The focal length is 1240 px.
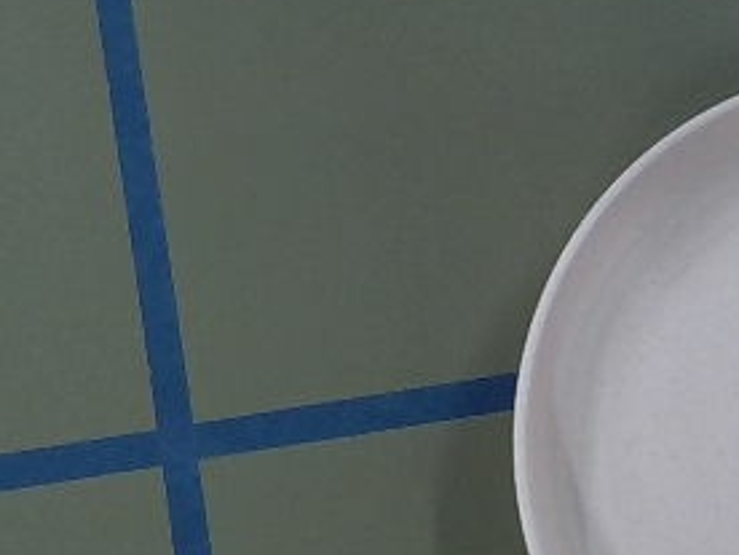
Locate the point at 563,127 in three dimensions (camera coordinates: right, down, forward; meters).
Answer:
(0.055, -0.042, 0.353)

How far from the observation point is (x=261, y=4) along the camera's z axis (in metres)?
0.36

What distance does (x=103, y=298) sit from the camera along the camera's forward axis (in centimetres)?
34.6

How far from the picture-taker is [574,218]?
0.35 metres

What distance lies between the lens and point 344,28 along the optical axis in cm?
35.8

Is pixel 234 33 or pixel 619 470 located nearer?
pixel 619 470

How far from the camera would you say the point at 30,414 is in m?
0.34

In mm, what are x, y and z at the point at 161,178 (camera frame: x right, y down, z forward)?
(-59, -28, 351)

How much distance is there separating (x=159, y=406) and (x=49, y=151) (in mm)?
79

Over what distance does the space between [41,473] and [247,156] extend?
0.10 meters

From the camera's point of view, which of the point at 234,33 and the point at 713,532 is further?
the point at 234,33

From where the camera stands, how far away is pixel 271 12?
358 millimetres

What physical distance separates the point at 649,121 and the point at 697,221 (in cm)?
3.4

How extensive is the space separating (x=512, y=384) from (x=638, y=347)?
3.5 cm

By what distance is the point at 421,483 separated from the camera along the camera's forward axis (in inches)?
13.35

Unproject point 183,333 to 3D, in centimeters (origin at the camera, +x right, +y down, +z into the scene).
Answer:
(-5.2, 1.6, 34.5)

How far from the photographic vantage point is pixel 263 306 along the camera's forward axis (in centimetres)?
34.6

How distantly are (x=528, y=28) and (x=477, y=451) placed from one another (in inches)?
4.77

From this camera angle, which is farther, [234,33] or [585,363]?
[234,33]

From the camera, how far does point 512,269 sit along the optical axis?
347 millimetres

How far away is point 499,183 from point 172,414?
0.11 m
